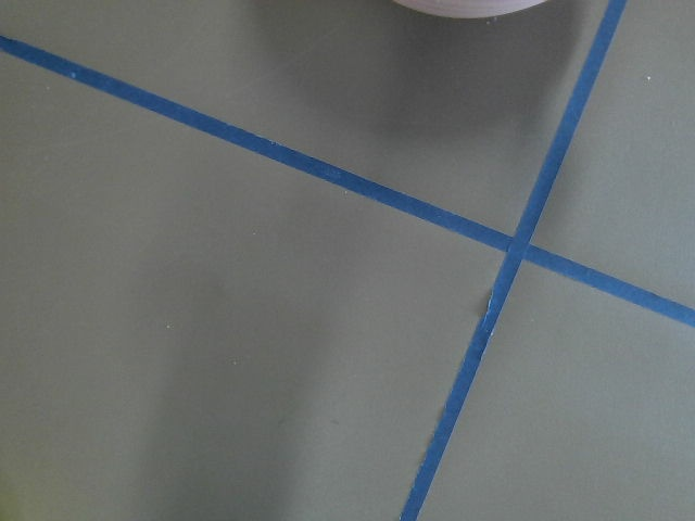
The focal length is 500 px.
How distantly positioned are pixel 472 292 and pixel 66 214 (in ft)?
0.818

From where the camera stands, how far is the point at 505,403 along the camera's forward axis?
0.996 ft

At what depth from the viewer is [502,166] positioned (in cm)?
30.2

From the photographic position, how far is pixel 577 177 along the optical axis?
0.303 meters

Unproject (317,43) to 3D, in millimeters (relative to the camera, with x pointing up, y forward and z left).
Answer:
(129, 301, 19)

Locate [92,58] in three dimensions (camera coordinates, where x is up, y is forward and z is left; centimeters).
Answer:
(12.1, 30.1, 15.4)

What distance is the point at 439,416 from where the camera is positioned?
0.304m

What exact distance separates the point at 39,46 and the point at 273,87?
143mm

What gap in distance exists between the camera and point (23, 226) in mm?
302

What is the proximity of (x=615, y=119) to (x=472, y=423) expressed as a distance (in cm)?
20.3

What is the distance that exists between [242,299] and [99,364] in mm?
95

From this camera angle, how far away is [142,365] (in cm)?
30.3

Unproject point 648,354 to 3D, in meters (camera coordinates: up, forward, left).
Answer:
(-0.058, 0.304, -0.182)

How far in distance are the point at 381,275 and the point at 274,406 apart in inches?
4.04

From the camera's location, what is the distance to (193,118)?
0.990ft

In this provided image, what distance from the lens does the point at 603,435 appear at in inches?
11.96

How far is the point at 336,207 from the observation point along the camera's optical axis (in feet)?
0.992

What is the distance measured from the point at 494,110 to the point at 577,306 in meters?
0.129
